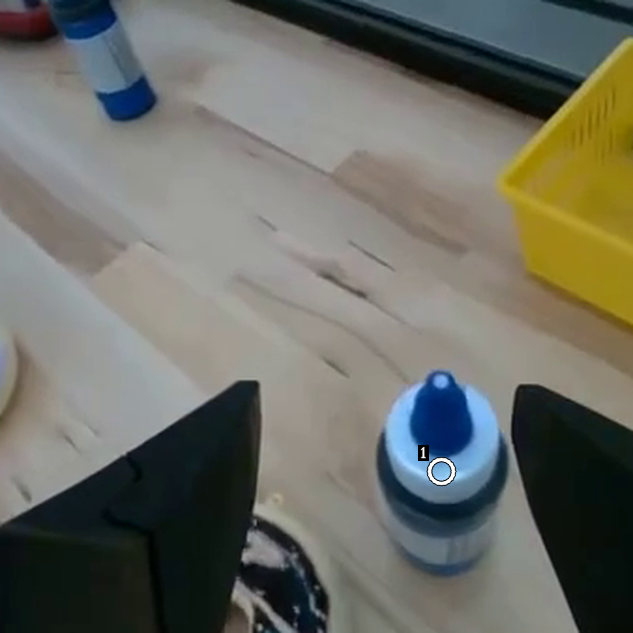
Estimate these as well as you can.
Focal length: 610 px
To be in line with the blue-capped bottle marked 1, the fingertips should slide 1.5 cm right.
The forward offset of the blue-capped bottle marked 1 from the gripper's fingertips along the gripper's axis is 2.4 cm.
